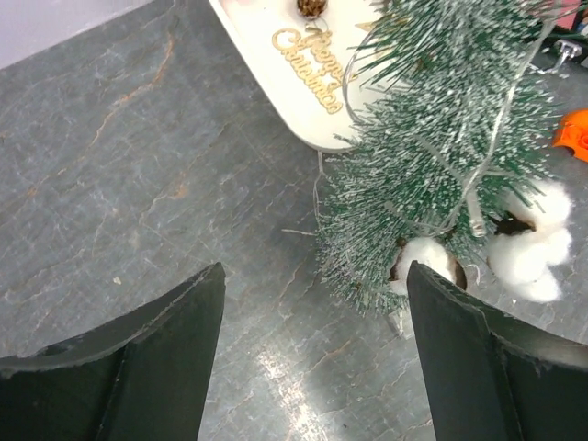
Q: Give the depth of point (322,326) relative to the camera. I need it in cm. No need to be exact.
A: approx. 45 centimeters
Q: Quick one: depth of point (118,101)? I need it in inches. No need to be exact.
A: approx. 21 inches
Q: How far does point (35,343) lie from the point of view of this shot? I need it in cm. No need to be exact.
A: approx. 47 centimeters
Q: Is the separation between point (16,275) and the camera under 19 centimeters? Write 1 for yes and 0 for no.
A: 0
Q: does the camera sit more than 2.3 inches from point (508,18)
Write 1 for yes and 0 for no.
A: 1
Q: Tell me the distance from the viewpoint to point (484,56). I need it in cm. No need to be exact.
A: approx. 15 centimeters
